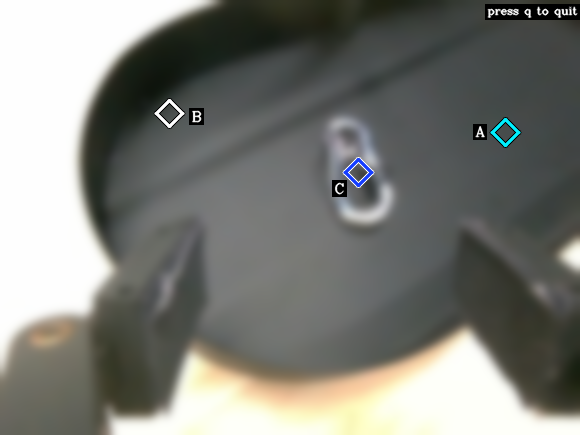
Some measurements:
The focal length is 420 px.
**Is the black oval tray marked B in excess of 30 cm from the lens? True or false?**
False.

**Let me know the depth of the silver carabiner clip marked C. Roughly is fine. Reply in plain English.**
Depth: 18 cm.

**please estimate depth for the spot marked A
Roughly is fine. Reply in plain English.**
21 cm.

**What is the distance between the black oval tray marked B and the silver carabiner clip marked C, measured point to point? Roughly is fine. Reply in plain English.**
Somewhere around 8 cm.

